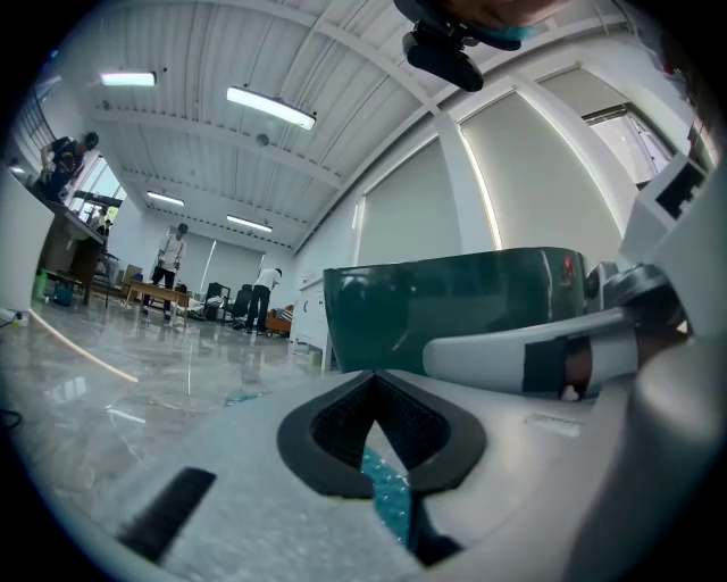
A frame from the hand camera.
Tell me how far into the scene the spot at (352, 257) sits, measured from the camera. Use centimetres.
The spot at (352, 257) sits about 236.5 centimetres away.
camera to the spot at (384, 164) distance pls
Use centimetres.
Estimated at 227.2 centimetres.
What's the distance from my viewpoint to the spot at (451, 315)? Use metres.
It's about 0.399 metres away.
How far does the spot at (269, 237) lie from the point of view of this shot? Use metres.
Somewhere near 4.767 metres.
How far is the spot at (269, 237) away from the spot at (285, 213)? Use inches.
Straight line: 57.2 inches.
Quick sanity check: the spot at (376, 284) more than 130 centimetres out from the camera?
Nope.
